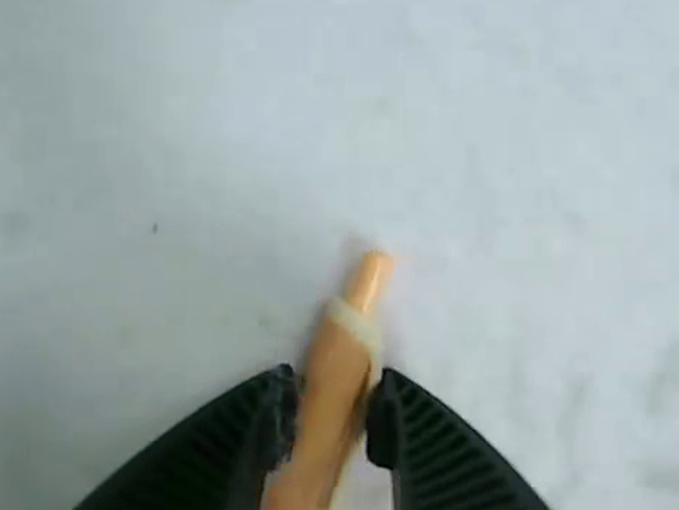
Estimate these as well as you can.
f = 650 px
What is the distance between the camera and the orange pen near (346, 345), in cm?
Approximately 14.4 cm.
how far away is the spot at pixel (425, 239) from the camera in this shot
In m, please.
Approximately 0.143 m.
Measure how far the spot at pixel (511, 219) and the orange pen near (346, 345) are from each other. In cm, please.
Around 4.5 cm, point to point.
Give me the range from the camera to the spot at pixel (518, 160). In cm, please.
Estimated at 13.8 cm.
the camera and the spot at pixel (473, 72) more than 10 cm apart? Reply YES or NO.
YES
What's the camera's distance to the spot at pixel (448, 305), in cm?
14.5 cm.
